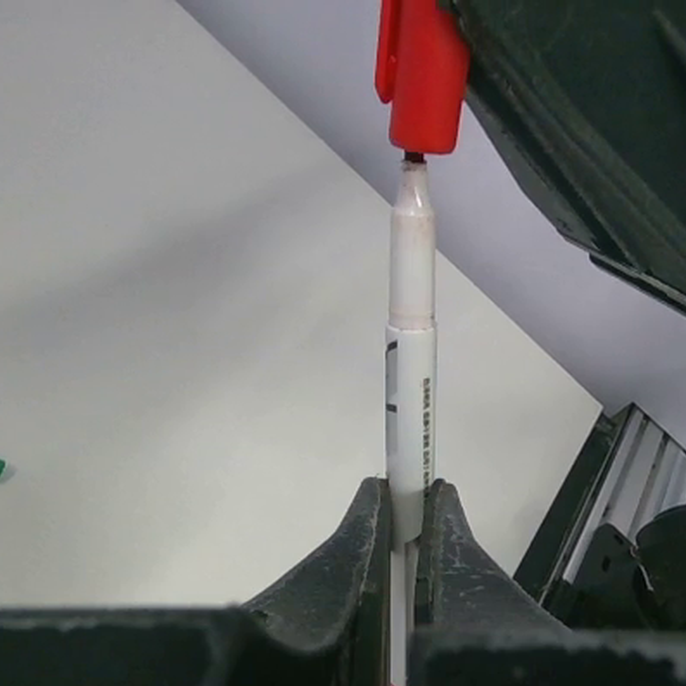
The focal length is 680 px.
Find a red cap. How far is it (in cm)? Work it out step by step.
Location: (420, 47)
Edge pixels: (377, 72), (465, 80)
Size in pixels = √((465 - 377)² + (80 - 72)²) = 88 px
Physical size ≈ 1.4 cm
Distance = focal length × physical size / size in pixels = 680 × 1.4 / 88 = 10.8 cm
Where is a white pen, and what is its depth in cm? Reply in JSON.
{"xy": [408, 336], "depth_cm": 12.5}
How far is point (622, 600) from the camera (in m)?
0.459
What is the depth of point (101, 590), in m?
0.333
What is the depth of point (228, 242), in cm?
52.6
